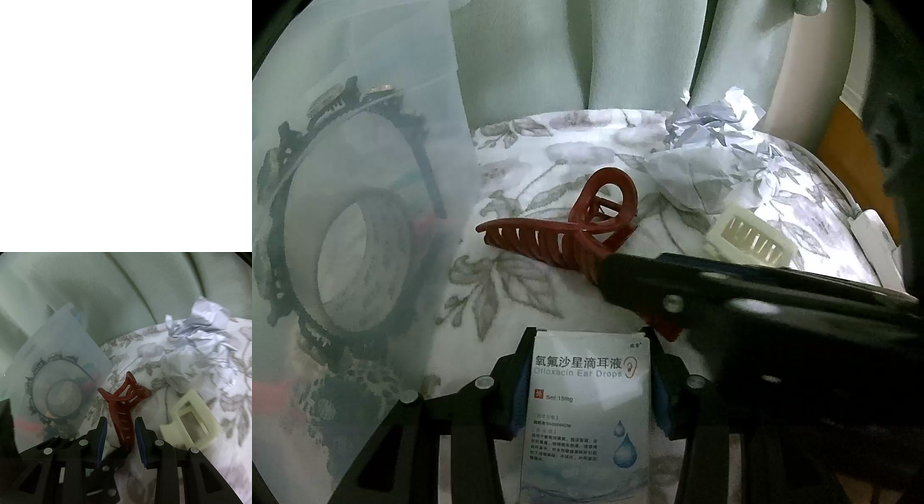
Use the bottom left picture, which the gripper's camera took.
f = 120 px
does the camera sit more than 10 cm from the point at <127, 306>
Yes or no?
yes
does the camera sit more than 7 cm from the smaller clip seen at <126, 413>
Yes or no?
yes
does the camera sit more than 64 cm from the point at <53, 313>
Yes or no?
no
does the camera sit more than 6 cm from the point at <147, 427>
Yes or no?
yes
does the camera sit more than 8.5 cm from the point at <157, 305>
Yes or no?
yes
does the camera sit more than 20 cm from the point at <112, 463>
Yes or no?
no
